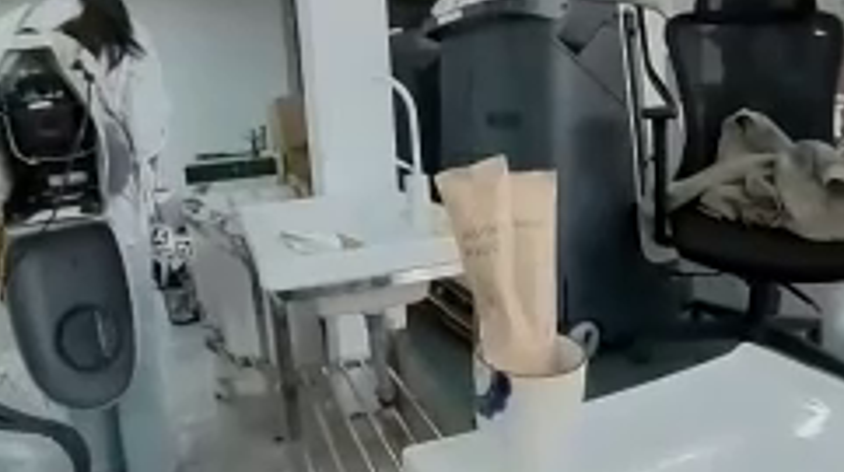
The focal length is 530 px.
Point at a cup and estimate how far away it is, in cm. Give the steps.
Pixel: (530, 410)
Opposite edges: (478, 405), (579, 405)
Apparent size = 579 - 478 = 101 px
True size ≈ 6.8 cm
Depth = focal length · true size / apparent size = 530 · 6.8 / 101 = 35.7 cm
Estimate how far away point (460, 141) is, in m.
1.59
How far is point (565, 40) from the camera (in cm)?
125.6
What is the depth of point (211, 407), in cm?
191.1
